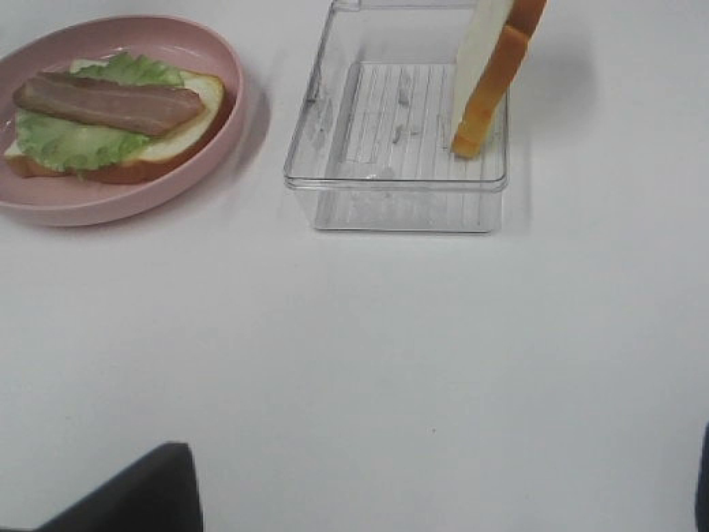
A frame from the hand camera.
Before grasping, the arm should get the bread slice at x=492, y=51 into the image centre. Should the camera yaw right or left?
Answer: Right
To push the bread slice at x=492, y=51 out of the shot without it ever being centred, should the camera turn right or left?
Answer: Left
